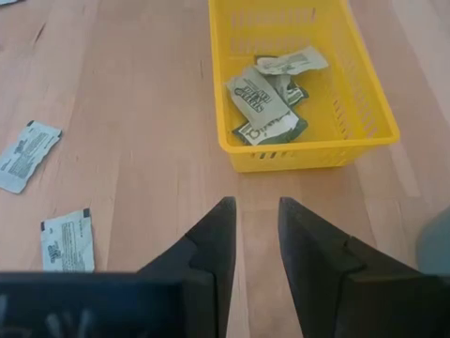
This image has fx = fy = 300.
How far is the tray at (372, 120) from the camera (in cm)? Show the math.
True size ≈ 11.4 cm
Edges: (213, 87), (377, 77)
Size in the image = sqrt((377 - 213)^2 + (87 - 77)^2) = 164 px
Distance from the camera = focal length * true size / size in the image = 300 * 11.4 / 164 = 20.9 cm
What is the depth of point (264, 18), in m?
0.264
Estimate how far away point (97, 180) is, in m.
0.231
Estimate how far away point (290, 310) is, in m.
0.191
